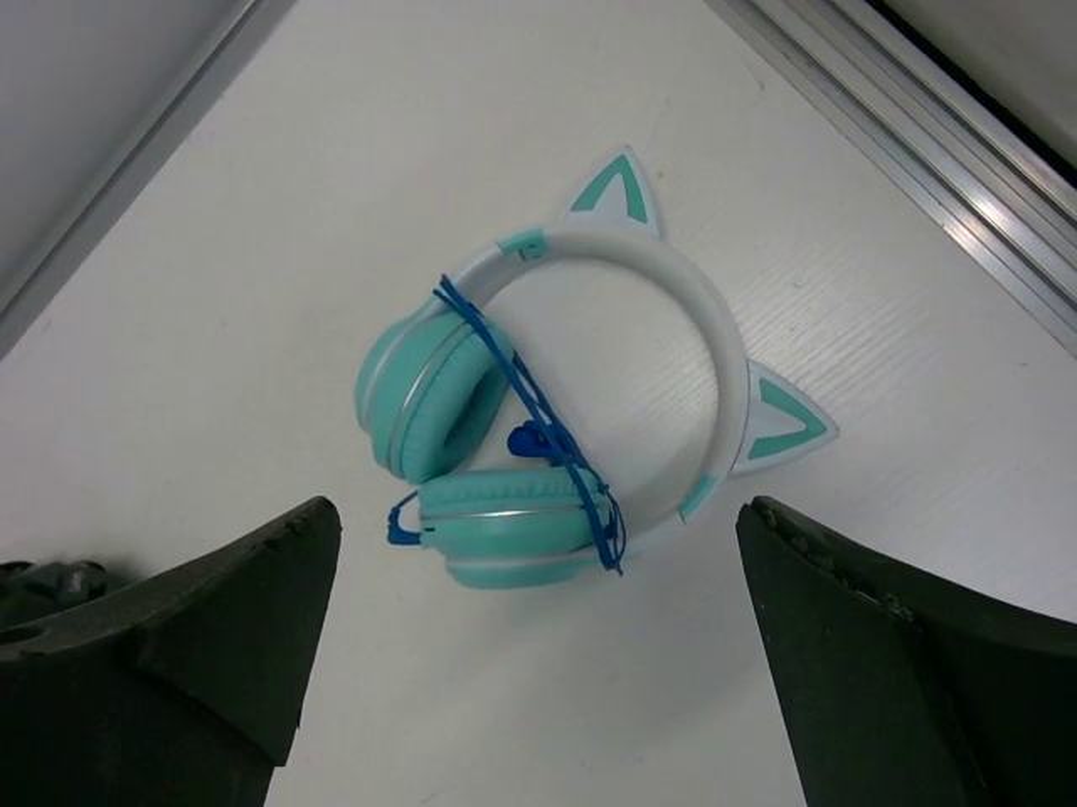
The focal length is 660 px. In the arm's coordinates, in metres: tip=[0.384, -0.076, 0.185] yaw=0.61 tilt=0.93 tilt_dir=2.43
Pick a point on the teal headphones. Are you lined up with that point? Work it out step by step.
Teal headphones: pixel (429, 395)
Where the gripper would land if lowered straight down: (664, 472)
Gap right in the picture ≈ -0.095 m
Gap up in the picture ≈ 0.037 m
Picture right, in the arm's axes = (cos(yaw), sin(yaw)) = (cos(0.61), sin(0.61)) = (0.820, 0.573)
Picture up, in the arm's axes = (-sin(yaw), cos(yaw)) = (-0.573, 0.820)
Move = gap right × picture right + gap up × picture up = -0.095 × (0.820, 0.573) + 0.037 × (-0.573, 0.820) = (-0.099, -0.024) m
Goal = tip + move = (0.384, -0.076) + (-0.099, -0.024) = (0.285, -0.100) m
Distance to move = √((-0.099)² + (-0.024)²) = 0.102 m
Lined up (within 0.02 m)? 0.102 ≥ 0.02, so no
